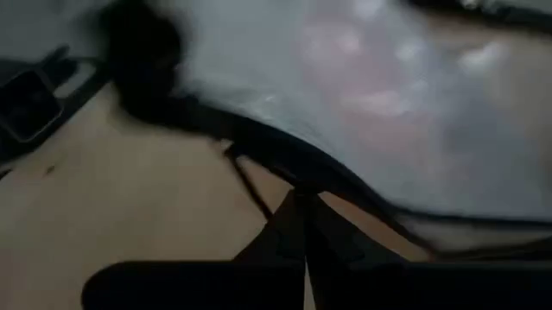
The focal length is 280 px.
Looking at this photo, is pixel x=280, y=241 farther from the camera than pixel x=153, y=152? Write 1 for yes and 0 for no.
0

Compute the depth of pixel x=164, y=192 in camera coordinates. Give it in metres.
It's about 0.184 m away.

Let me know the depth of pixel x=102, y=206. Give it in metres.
Approximately 0.172 m.

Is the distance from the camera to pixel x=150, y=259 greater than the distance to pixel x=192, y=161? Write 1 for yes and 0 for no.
0

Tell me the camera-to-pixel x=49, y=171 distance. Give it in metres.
About 0.183 m.

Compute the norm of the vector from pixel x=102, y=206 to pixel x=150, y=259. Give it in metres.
About 0.048 m, straight-line.

